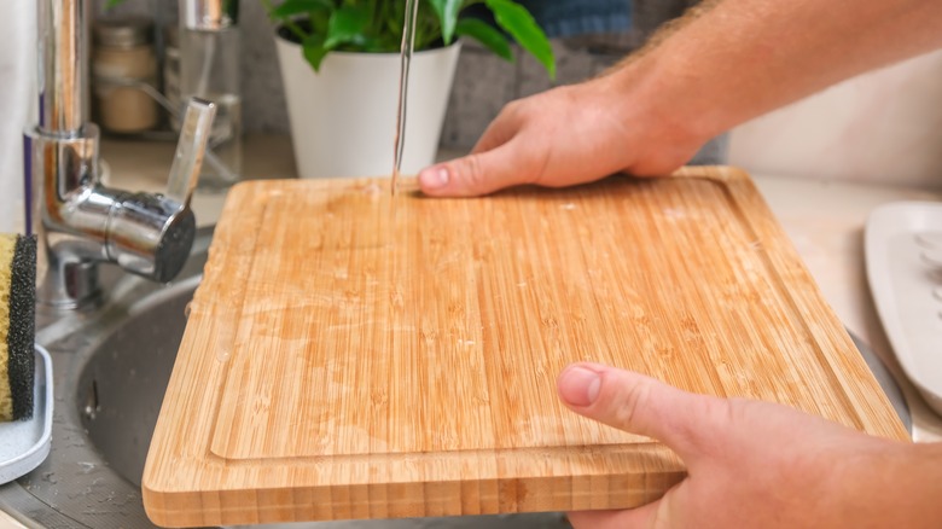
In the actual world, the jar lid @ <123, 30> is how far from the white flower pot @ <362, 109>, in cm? ~21.0 cm
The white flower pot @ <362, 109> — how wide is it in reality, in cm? ~11.6 cm
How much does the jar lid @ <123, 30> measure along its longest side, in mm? ~45 mm
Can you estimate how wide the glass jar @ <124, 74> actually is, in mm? ~50 mm
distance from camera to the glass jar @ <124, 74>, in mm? ~1338 mm
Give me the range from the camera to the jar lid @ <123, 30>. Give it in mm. ~1320 mm
